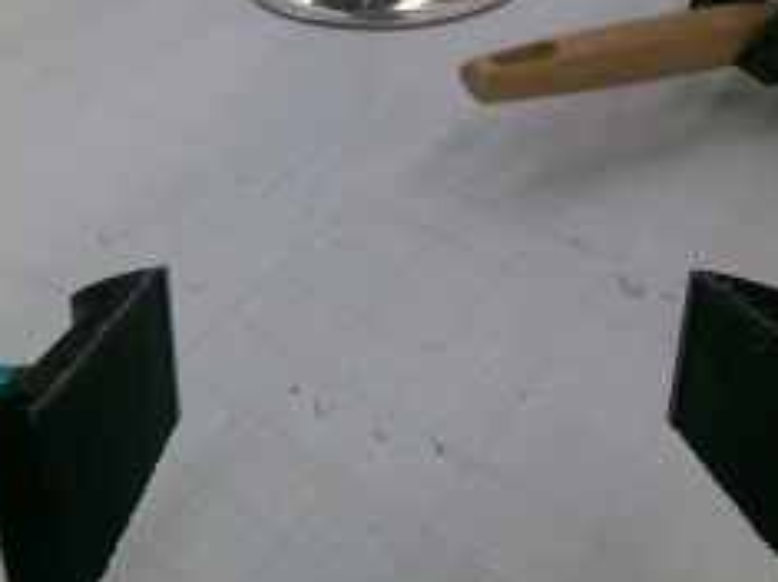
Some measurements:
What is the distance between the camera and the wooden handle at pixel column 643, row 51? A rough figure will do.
Somewhere near 23 cm.
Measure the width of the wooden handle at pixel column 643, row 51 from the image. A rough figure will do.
2 cm or so.
